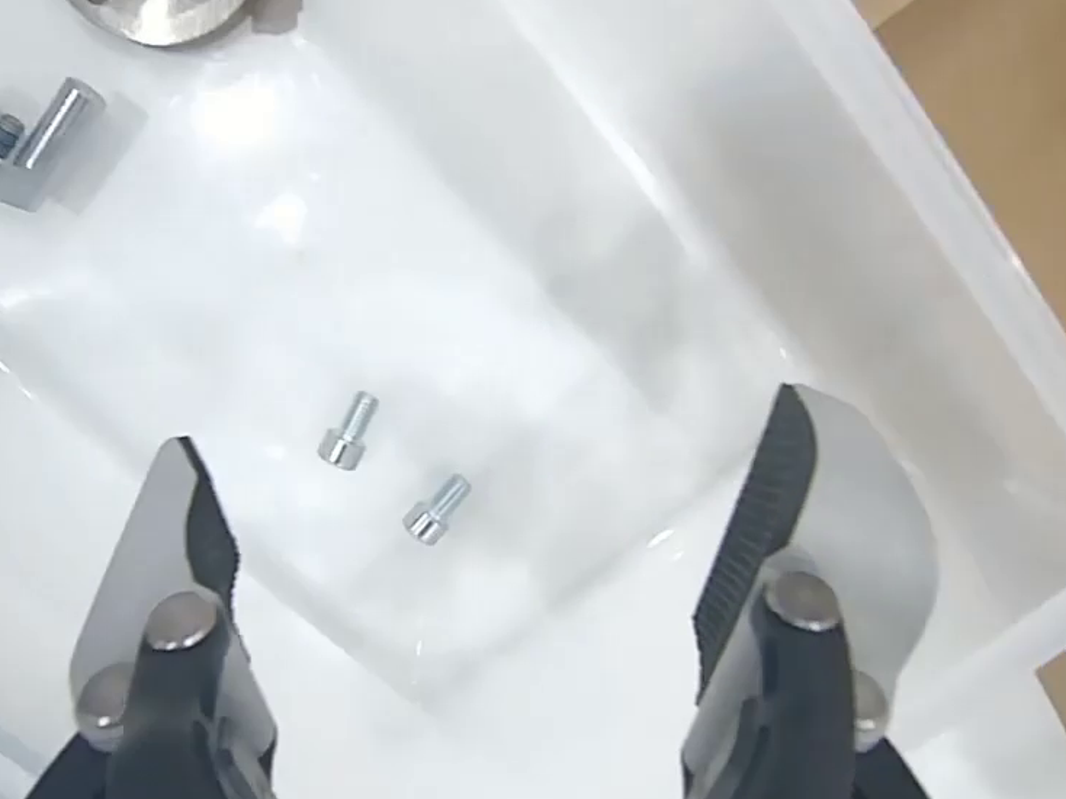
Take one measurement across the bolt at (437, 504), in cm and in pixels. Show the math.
Actual size ≈ 2.4 cm
Opposite edges: (415, 538), (457, 475)
Apparent size = √((457 − 415)² + (538 − 475)²) = 76 px
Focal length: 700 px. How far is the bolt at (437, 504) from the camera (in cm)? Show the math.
Depth = focal length × actual size ÷ apparent size = 700 × 2.4 ÷ 76 = 22.1 cm
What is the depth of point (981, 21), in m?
0.182
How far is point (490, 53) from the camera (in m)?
0.181
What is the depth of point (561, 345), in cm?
20.9
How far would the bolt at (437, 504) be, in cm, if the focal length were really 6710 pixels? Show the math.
Depth = focal length × actual size ÷ apparent size = 6710 × 2.4 ÷ 76 = 211.9 cm
